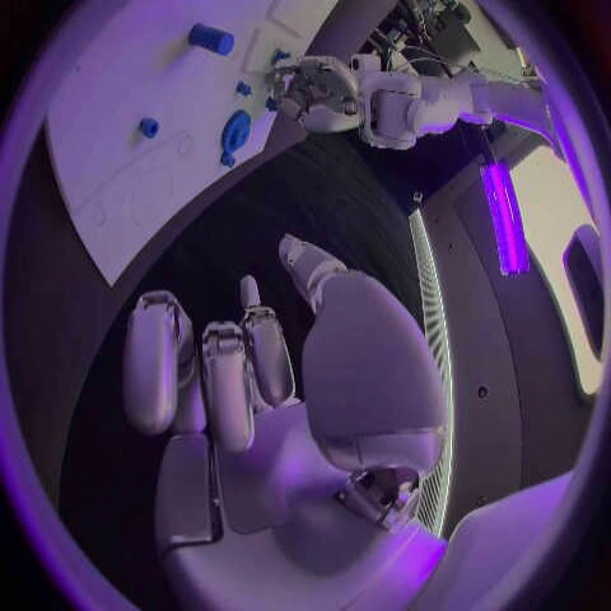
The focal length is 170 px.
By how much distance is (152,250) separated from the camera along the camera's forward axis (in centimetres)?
21.2

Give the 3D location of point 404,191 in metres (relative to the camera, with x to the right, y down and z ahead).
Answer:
(1.553, -1.370, 2.095)

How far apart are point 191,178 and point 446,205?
2.747m

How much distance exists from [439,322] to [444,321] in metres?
0.050

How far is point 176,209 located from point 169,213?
0.013 metres

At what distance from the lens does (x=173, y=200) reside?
0.190 m

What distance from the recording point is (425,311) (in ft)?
4.719

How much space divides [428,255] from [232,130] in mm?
2218

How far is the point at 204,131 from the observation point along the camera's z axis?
159mm

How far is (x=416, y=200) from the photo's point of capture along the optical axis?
2.117m

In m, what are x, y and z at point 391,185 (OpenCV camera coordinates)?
(1.328, -1.411, 2.082)

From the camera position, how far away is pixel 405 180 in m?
1.986

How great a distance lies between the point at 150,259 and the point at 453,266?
2151mm

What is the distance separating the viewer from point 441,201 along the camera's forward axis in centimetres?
178.6

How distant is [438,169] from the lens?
1.722 meters

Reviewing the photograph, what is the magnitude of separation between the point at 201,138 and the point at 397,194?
2.789 metres

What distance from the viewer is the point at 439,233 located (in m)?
1.637

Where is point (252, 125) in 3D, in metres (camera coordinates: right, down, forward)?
(-0.090, -0.270, 0.247)
